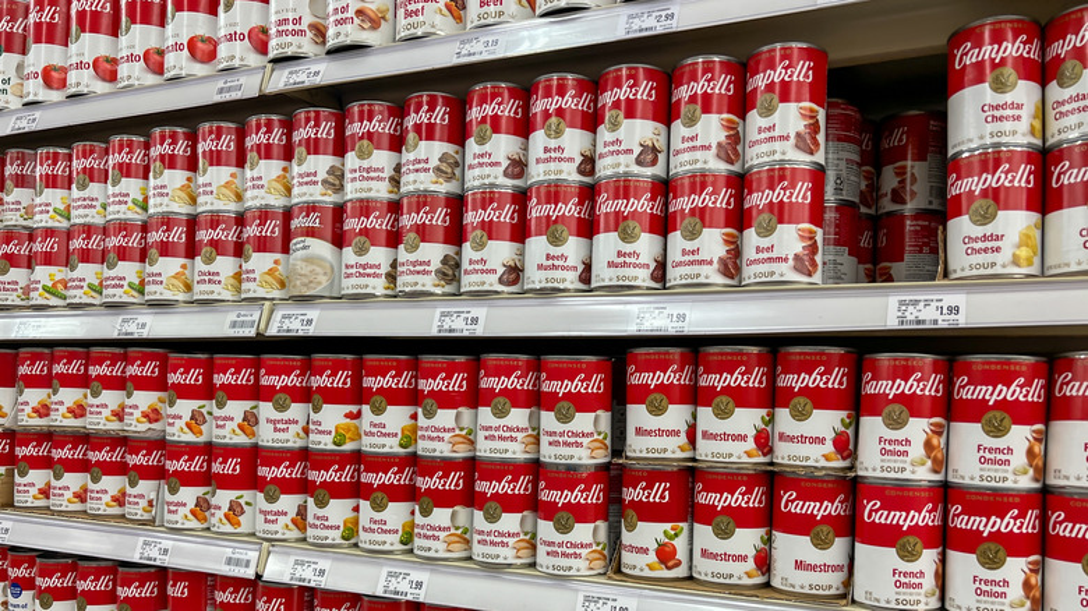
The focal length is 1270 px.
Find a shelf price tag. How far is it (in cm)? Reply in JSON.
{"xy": [926, 310], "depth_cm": 97.6}
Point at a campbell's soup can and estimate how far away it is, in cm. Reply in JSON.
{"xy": [995, 84], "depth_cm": 98.4}
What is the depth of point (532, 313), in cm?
113.0
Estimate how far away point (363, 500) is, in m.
1.212
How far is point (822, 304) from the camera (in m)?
1.017
